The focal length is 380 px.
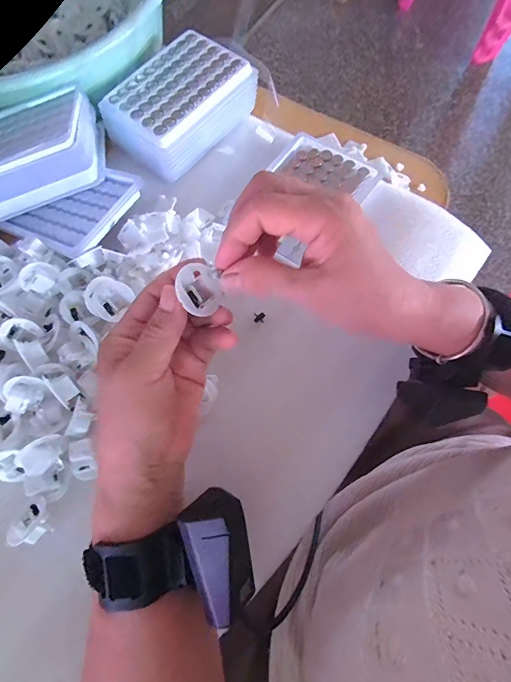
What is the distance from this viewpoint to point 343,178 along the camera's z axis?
352 mm

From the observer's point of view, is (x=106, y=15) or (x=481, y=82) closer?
(x=106, y=15)

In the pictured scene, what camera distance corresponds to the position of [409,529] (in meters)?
0.261

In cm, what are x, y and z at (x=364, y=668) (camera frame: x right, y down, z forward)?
(5.1, 15.4, 17.8)

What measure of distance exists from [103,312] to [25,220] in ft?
0.482

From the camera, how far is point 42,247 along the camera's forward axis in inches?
12.74

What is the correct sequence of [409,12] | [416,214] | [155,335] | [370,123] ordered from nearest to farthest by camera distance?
[155,335] → [416,214] → [370,123] → [409,12]

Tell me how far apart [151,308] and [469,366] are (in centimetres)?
21.0

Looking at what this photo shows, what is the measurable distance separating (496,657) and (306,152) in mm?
382

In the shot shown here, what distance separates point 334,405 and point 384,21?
70.78 inches

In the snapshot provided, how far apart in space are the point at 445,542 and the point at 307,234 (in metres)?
0.190

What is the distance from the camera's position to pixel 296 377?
30.8cm

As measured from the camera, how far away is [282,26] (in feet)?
4.752

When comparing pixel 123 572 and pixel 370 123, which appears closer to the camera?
pixel 123 572

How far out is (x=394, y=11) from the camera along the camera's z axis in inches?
57.88

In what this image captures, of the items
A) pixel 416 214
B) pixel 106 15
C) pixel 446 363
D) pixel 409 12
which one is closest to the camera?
pixel 446 363

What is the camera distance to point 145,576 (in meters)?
0.213

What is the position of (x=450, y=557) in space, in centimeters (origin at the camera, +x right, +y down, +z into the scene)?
(10.6, 11.7, 20.5)

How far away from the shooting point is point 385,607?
0.656 feet

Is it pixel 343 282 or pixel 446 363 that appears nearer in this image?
pixel 343 282

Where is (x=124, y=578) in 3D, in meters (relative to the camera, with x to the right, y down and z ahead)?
(-0.072, 0.130, 0.209)

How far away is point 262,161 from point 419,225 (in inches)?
6.62

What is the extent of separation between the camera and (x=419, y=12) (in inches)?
55.04
